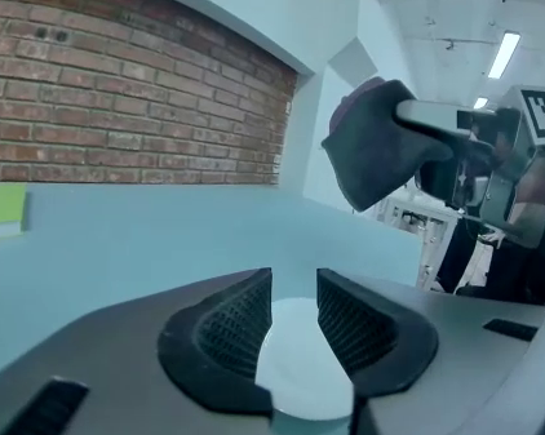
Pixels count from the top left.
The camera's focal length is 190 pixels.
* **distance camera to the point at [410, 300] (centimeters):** 6.6
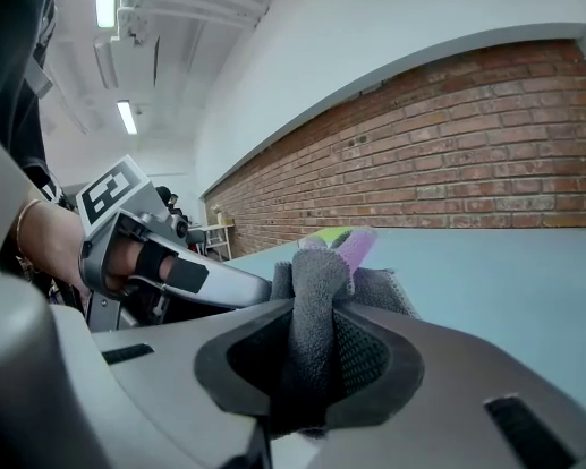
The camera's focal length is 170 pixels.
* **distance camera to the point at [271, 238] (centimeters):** 166.5
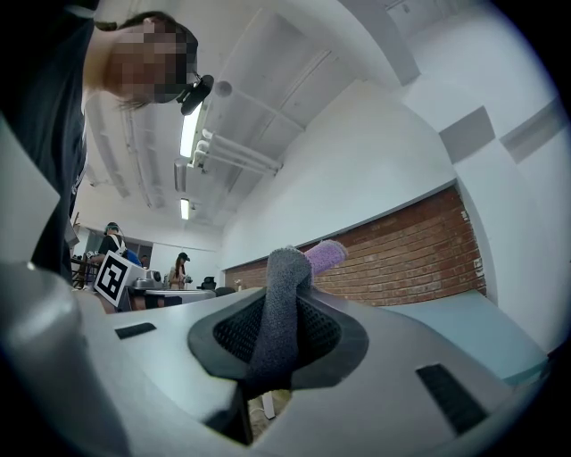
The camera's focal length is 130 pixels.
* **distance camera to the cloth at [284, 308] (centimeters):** 8.3
